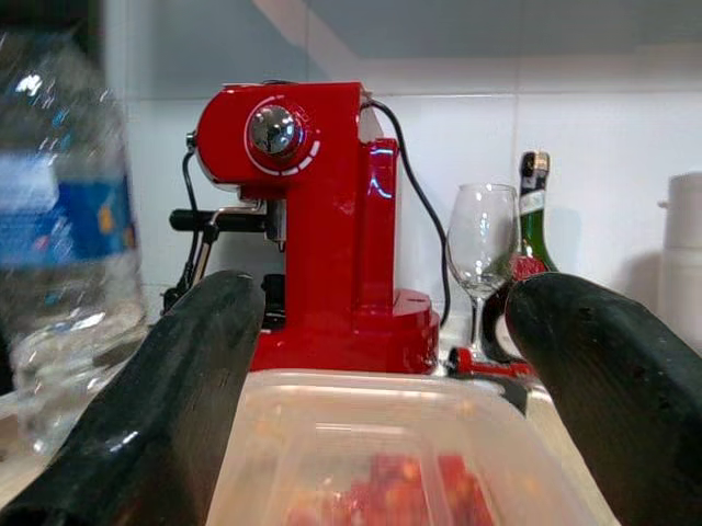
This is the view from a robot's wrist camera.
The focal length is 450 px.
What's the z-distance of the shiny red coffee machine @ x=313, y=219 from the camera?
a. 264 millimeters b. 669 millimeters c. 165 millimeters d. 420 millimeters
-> d
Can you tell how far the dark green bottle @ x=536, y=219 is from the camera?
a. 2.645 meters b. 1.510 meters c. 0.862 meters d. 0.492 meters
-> d
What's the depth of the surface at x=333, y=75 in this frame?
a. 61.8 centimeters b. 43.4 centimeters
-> a
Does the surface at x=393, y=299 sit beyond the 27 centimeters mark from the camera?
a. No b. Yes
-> b
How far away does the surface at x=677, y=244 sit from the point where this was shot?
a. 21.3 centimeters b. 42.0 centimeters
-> b
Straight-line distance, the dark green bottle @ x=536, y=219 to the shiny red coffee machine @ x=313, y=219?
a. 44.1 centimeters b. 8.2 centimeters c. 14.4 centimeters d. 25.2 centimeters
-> d
